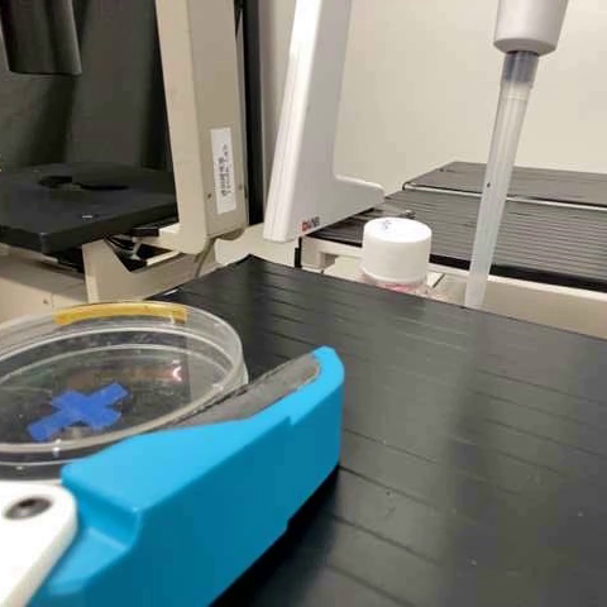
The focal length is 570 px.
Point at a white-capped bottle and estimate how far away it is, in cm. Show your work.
Position in the image: (396, 253)
Edge pixels: (361, 250), (429, 257)
Span in pixels = sqrt((429 - 361)^2 + (257 - 250)^2) = 68 px
Real span ≈ 4.0 cm
Depth = focal length * real span / span in pixels = 570 * 4.0 / 68 = 33.5 cm
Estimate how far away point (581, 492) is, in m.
0.158
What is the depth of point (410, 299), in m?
0.299
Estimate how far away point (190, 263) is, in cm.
49.2
